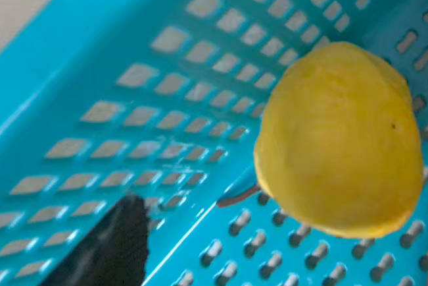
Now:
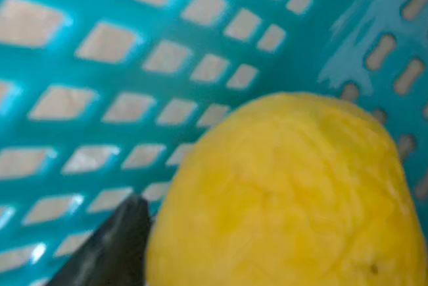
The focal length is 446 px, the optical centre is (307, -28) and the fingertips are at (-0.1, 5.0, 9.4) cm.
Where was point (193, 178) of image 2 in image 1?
[298, 72]
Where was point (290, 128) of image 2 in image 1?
[353, 55]
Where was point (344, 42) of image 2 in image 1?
[384, 32]
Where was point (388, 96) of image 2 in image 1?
[409, 71]
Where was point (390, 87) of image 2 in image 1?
[411, 65]
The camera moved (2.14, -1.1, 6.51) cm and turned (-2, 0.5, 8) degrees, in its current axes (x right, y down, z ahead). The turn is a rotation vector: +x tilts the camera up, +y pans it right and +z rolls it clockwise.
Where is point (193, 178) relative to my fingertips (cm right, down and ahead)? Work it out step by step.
Match in image 1: (298, 72)
Lens distortion: small
With the camera's turn undone = (298, 72) rotated by (2, -0.5, -8) degrees = (307, 56)
Disparity in y = 56 − 178 = -122 px
Pixels from centre = 56 − (-28) = 84 px
Depth = (focal length × move down − pixels from centre × move ahead) / disparity = (446 × (-1.1) − 84 × 6.51) / (-122) = (-490.6 − 546.84) / (-122) = -1037.44 / (-122) = 8.5 cm
Right of the camera ≈ -2.2 cm
Down from the camera ≈ 3.7 cm
Offset = (right, down, depth) − fingertips = (-2.2, 3.7, 8.5) − (-0.1, 5.0, 9.4) = (-2.1, -1.3, -0.9) cm
Between the fingers? maybe
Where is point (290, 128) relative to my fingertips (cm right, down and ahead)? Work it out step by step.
Match in image 1: (353, 55)
Lens distortion: small
With the camera's turn undone = (353, 55) rotated by (2, -0.5, -8) degrees = (359, 32)
Disparity in y = 32 − 128 = -96 px
Pixels from centre = 32 − (-28) = 60 px
Depth = (focal length × move down − pixels from centre × move ahead) / disparity = (446 × (-1.1) − 60 × 6.51) / (-96) = (-490.6 − 390.6) / (-96) = -881.2 / (-96) = 9.2 cm
Right of the camera ≈ -0.4 cm
Down from the camera ≈ 3.0 cm
Offset = (right, down, depth) − fingertips = (-0.4, 3.0, 9.2) − (-0.1, 5.0, 9.4) = (-0.3, -2.0, -0.2) cm
Between the fingers? no
